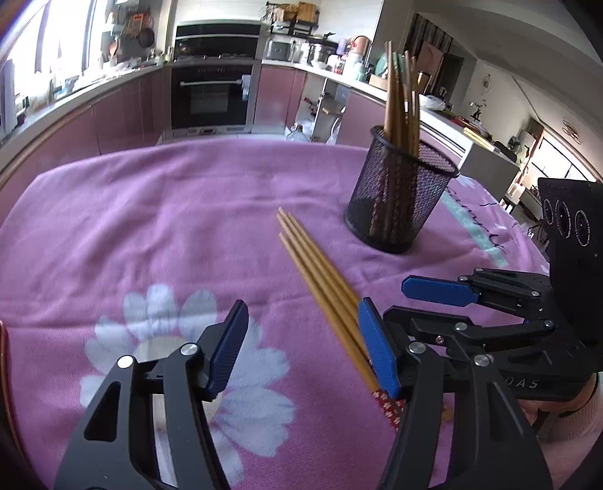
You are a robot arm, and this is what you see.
From the camera's viewpoint, is the spot at pixel (213, 157) closer in than the spot at pixel (179, 109)? Yep
If I drew a straight line from the spot at pixel (462, 89) to the spot at pixel (384, 416), how long would it be, in cm? 495.4
What's the camera's distance to the spot at pixel (142, 254), in cm? 15.2
What's the depth of the spot at pixel (261, 129) in this frame, in cm? 211.3
Out of the spot at pixel (385, 269) and the spot at pixel (384, 416), which is closer in? spot at pixel (384, 416)
I'd like the distance from the camera to the spot at pixel (462, 89). (in cm) 277.2
